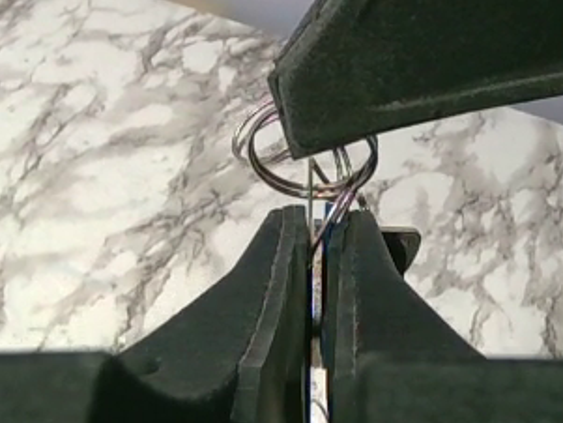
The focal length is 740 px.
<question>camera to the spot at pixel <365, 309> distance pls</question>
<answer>approx. 9.2 centimeters</answer>
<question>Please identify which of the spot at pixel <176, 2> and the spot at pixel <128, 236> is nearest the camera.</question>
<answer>the spot at pixel <128, 236></answer>
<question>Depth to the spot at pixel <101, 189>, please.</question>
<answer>approx. 60.6 centimeters</answer>
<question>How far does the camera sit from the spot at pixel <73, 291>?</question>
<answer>approx. 53.8 centimeters</answer>
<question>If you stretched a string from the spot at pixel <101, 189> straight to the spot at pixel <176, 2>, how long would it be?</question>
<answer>approx. 31.6 centimeters</answer>
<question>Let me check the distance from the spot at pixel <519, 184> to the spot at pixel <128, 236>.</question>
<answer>approx. 32.7 centimeters</answer>
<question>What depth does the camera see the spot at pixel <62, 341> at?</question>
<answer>approx. 51.1 centimeters</answer>
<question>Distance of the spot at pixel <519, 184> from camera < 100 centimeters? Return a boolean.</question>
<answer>true</answer>
